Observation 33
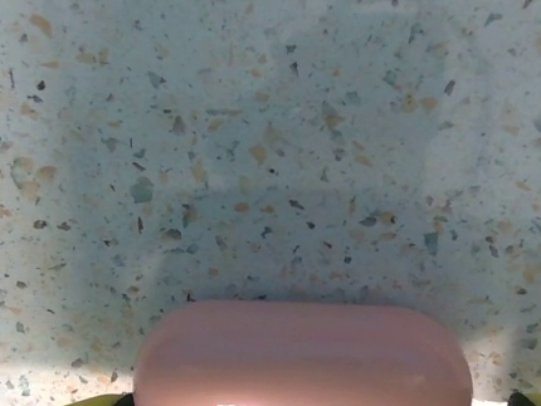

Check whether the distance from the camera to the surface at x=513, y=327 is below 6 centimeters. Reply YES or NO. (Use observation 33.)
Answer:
NO
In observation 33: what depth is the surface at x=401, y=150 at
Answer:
Around 8.5 centimeters
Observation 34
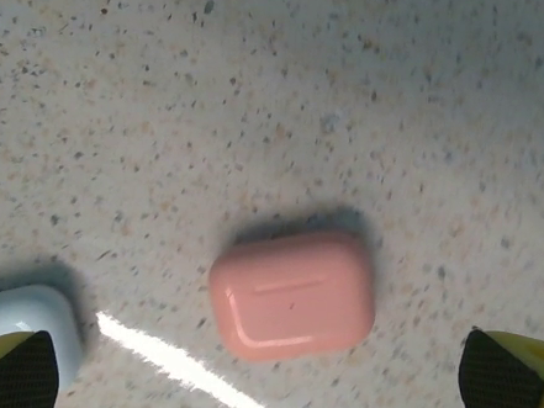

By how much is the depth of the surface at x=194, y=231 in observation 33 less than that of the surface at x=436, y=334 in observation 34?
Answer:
10.1 centimeters
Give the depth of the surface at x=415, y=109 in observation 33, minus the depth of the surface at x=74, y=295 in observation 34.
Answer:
-11.4 centimeters
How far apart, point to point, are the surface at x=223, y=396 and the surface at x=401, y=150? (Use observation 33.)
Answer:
Around 5.2 centimeters
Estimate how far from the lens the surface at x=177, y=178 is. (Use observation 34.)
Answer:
Around 19.0 centimeters
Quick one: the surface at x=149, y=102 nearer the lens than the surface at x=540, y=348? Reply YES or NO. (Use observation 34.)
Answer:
NO
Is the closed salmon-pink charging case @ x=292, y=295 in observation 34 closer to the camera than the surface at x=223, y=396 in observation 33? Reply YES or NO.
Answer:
NO
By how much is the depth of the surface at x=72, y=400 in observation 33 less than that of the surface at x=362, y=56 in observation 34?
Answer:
7.2 centimeters
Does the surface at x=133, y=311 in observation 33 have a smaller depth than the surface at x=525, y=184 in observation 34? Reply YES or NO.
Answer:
YES
